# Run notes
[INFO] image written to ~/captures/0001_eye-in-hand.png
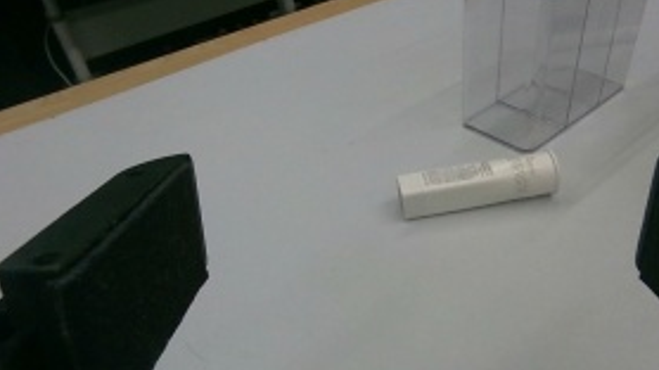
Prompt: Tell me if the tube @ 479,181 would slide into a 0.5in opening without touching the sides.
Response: No.

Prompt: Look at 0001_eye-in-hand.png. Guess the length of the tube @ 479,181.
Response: 3.5in.

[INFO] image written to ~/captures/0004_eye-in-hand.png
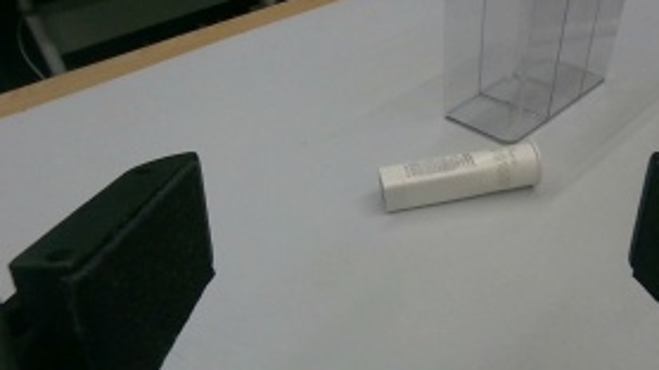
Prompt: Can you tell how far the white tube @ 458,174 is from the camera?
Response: 11.1in.

